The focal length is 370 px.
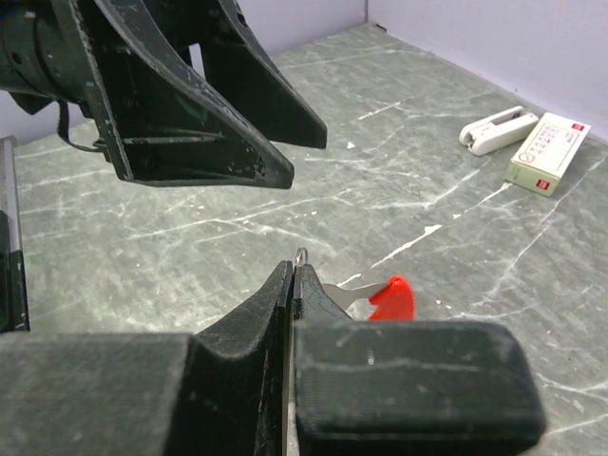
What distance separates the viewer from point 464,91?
596 millimetres

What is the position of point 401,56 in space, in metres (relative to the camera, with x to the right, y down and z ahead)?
(0.168, -0.314, 0.690)

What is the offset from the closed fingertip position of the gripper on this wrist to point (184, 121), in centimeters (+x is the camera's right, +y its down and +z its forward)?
(-5.5, -6.5, 2.1)

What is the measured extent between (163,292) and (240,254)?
0.295 feet

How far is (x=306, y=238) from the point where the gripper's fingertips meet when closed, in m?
0.277

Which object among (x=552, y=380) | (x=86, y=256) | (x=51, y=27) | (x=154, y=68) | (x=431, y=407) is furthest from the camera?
(x=86, y=256)

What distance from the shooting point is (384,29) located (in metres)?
0.789

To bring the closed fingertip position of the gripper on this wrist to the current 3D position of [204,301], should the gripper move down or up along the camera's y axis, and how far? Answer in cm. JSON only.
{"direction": "down", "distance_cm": 6.2}

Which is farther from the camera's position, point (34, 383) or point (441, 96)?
point (441, 96)

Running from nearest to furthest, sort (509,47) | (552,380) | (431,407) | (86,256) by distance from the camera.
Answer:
1. (431,407)
2. (552,380)
3. (86,256)
4. (509,47)

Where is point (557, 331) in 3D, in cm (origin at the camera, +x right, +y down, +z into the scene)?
(22.2, 9.6, 33.4)

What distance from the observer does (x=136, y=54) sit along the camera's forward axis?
0.157 meters

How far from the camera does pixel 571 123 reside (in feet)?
1.517

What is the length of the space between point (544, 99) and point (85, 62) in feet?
2.053

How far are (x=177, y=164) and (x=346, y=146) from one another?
37.1cm

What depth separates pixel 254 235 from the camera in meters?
0.436

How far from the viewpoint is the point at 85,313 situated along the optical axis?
0.385m

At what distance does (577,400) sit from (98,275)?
0.476m

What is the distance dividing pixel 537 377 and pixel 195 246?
361 millimetres

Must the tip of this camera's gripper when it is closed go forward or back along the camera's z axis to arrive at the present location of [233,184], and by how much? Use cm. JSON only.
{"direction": "forward", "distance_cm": 3.4}

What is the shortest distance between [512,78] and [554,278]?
0.378 metres

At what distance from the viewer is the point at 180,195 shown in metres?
0.491

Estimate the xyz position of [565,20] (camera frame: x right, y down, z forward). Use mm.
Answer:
(339, -273, 493)

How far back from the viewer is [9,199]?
513 millimetres

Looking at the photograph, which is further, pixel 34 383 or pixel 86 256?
pixel 86 256

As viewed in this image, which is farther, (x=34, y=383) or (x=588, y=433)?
(x=588, y=433)

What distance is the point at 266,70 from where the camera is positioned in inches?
8.16
